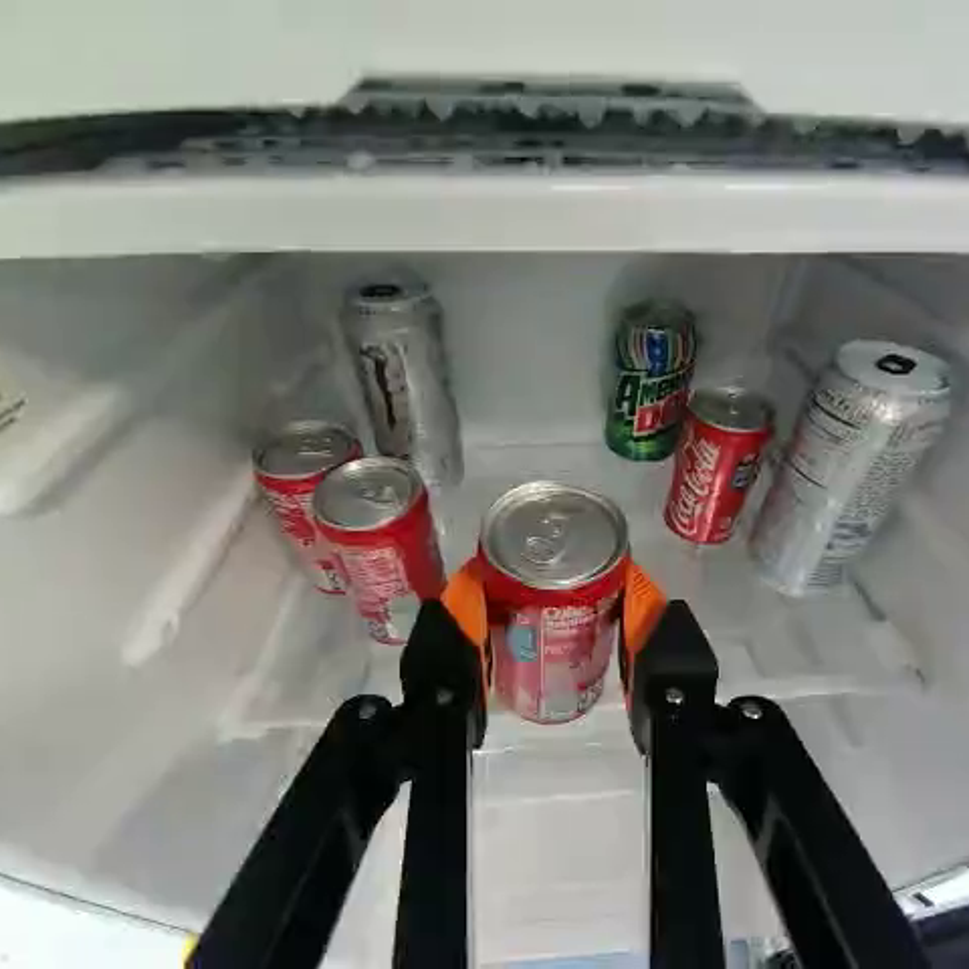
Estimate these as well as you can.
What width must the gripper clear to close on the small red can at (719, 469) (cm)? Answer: ~5.7 cm
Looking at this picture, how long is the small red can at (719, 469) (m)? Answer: ~0.119 m
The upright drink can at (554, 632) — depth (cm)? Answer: ~18.8 cm
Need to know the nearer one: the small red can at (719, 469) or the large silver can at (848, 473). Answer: The large silver can
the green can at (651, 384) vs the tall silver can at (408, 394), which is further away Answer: The green can
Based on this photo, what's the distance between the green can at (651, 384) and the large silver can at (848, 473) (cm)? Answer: ~17.1 cm
